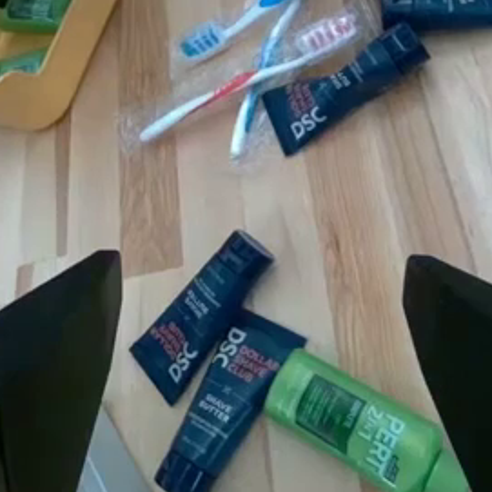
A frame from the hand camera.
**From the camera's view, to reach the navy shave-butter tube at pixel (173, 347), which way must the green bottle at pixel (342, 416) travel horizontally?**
Left

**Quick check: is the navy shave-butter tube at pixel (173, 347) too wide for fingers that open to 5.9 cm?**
No

